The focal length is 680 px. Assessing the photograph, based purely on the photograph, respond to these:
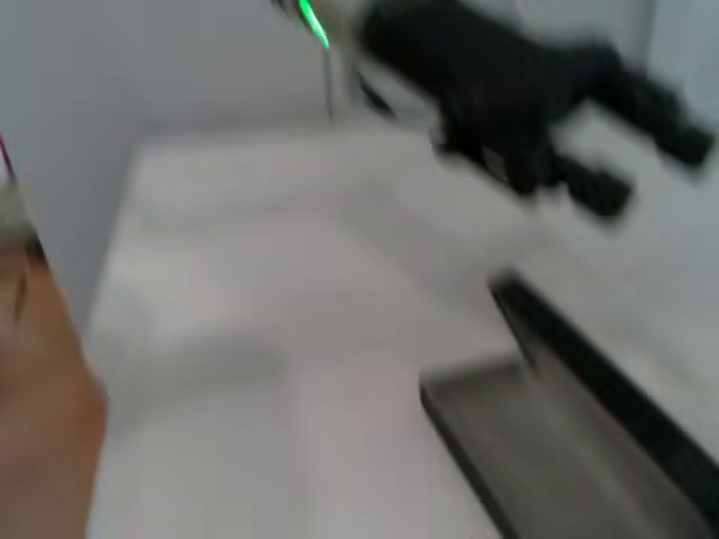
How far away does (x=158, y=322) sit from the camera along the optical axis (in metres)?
0.475

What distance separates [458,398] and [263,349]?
0.134 metres

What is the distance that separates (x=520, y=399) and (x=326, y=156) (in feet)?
1.383

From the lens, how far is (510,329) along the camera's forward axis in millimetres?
453

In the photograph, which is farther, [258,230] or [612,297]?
[258,230]

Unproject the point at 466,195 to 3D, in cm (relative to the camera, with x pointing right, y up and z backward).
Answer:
(9.3, 7.1, -63.3)

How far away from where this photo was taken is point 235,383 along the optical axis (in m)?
0.416

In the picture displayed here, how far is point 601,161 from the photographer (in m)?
0.688

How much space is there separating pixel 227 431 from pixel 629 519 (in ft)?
0.694

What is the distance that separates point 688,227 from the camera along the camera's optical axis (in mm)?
562

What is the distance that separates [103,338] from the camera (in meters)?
0.462

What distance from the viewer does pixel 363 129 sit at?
2.589ft

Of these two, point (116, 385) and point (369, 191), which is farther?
point (369, 191)

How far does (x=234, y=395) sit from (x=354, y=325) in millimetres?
98

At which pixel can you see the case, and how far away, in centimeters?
[562, 449], 35.6 centimeters

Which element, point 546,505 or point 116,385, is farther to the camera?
point 116,385

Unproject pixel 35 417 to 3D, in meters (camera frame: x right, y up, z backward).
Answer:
(-0.675, -0.296, -1.398)

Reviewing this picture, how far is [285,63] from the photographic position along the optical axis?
74.5 centimetres
